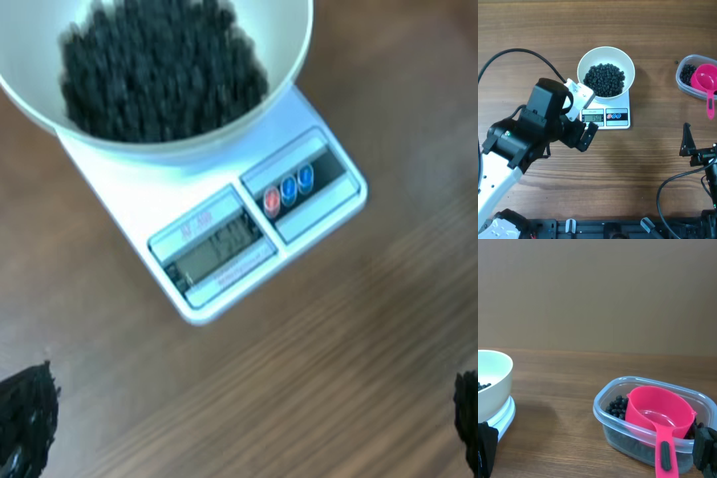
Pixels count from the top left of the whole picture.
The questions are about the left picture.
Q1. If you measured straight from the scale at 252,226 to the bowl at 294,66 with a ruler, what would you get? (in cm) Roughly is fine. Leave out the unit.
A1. 11

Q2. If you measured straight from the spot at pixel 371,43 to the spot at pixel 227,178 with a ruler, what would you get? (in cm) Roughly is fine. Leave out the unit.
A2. 17

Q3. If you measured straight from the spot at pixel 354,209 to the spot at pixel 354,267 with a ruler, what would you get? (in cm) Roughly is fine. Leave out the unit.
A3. 4

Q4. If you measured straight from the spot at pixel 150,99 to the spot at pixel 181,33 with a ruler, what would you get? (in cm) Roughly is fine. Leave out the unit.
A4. 5

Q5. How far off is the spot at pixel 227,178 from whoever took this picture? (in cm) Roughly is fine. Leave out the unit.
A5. 29

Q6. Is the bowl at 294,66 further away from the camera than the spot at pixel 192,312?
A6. No.

